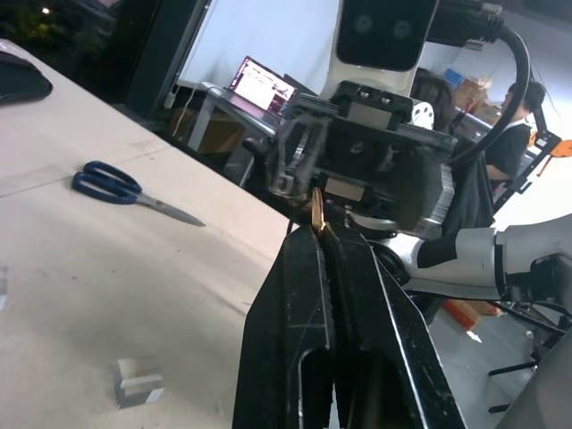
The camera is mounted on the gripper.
Q: Is the spot at <84, 184> further back in the scene than the spot at <343, 307>?
A: yes
Q: What distance is the spot at <173, 253> from the camera at? Report lengths in inches.
A: 16.4
Q: Kindly provide the distance between the spot at <197, 215> and the spot at <84, 184>. Report lengths in inches.
A: 6.0
Q: how much deeper in the frame is the spot at <197, 215> than the spot at <153, 387>
Report lengths in inches.
A: 10.0
Q: How far away does the spot at <121, 276> sit from the point where this was shot? Report lengths in inches.
A: 13.5
Q: How far away does the spot at <523, 243> sit from the point where this was shot? Report lengths in inches.
A: 11.6
Q: I need the actual distance from the spot at <173, 253> to the spot at <153, 387>, not the on-screen one. Report lengths in inches.
A: 7.0
